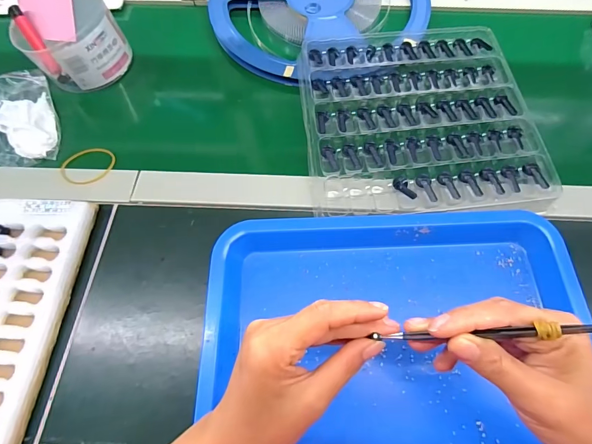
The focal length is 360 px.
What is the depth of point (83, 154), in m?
0.421
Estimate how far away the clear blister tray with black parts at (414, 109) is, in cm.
43.3
